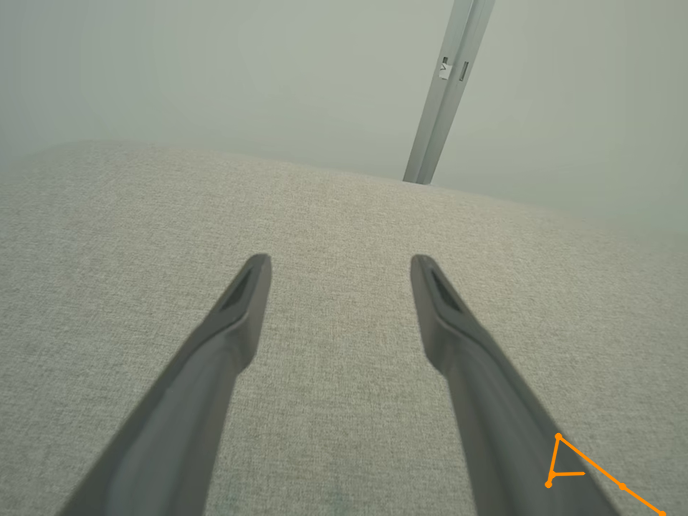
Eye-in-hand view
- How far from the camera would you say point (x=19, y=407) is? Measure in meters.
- 0.161 m
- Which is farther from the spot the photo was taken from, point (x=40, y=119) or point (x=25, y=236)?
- Point (x=40, y=119)
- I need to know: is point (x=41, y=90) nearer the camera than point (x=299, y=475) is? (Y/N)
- N
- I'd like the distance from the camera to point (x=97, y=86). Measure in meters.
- 0.661 m
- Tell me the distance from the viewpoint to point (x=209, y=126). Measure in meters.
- 0.712 m
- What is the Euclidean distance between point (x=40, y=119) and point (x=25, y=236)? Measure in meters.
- 0.668 m
